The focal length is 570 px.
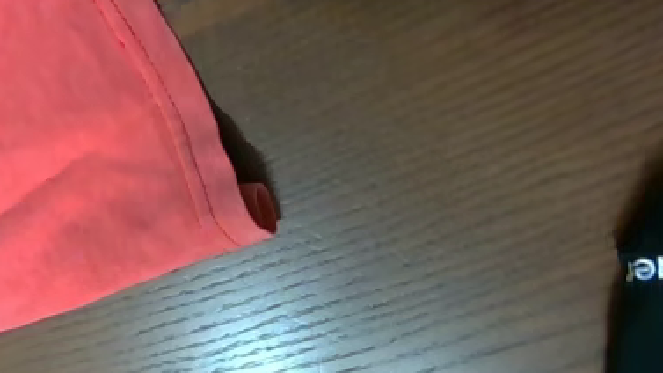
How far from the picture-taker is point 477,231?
8.28 inches

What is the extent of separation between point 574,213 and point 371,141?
73mm

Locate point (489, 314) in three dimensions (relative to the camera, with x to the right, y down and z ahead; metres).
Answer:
(0.057, 0.047, 0.216)

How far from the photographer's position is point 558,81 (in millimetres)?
199

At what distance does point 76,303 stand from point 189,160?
3.16 inches

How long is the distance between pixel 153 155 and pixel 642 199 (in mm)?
170

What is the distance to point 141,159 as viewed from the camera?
0.688 ft

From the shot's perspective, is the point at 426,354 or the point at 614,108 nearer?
the point at 614,108

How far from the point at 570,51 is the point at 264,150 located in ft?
0.34

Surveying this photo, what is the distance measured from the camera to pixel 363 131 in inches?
8.08

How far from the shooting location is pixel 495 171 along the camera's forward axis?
206mm

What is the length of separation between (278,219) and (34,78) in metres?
0.11

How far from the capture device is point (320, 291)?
0.22m

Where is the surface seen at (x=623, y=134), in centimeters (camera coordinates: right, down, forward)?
(9.3, -1.6, 20.2)

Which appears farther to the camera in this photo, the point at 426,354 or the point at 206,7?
the point at 426,354

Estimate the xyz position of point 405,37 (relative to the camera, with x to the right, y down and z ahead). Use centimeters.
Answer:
(2.3, -4.9, 19.9)

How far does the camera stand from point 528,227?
0.21 metres

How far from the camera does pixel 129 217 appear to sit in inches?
8.45

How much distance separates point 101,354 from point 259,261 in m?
0.08

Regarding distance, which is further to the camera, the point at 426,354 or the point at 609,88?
the point at 426,354

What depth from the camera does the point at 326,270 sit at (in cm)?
21.6
